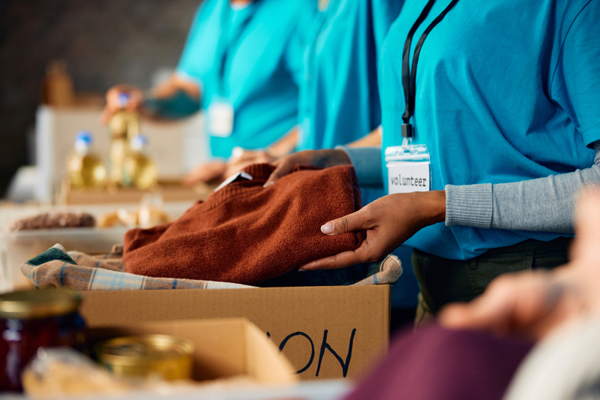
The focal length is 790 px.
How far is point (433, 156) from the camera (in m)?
1.090
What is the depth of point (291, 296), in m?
0.872
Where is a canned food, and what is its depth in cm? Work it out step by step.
Position in the image: (147, 356)
Edge pixels: (96, 353), (191, 358)
Apparent span = sqrt((191 - 96)**2 + (358 - 353)**2) = 95 px
Real span ~ 8.5 cm
Distance from the camera = focal length * real span / apparent span = 790 * 8.5 / 95 = 70.7 cm
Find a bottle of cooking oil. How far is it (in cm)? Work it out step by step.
Position in the image: (121, 139)
Edge pixels: (115, 184), (127, 93)
Apparent span = sqrt((127 - 115)**2 + (184 - 93)**2) = 92 px
Real span ~ 26.3 cm
Distance from the camera = focal length * real span / apparent span = 790 * 26.3 / 92 = 225.8 cm
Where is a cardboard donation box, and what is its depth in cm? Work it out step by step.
Position in the image: (275, 312)
Edge pixels: (85, 299), (387, 333)
Apparent span = sqrt((387 - 85)**2 + (333 - 299)**2) = 304 px
Real span ~ 33.9 cm
Distance from the camera = focal length * real span / apparent span = 790 * 33.9 / 304 = 88.1 cm
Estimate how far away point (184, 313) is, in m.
0.868
